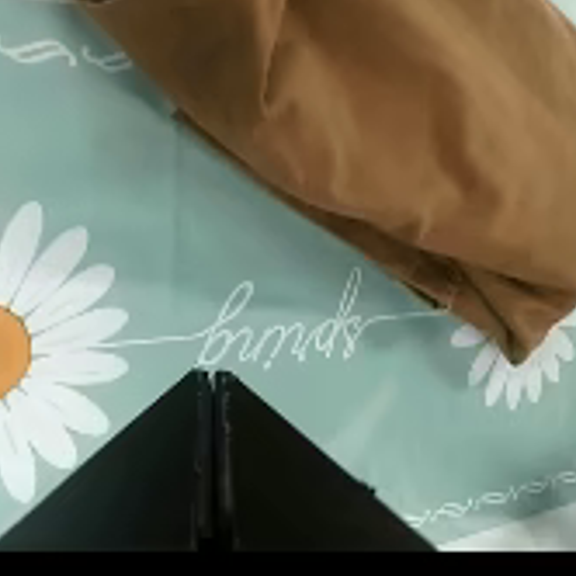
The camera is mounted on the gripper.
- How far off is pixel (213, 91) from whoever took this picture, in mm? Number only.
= 323
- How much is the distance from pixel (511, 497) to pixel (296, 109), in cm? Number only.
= 29.7
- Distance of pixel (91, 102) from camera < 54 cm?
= yes
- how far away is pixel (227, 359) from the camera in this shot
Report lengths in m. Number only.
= 0.373
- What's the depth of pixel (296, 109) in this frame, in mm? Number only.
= 332
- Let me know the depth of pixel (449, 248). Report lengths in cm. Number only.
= 40.0
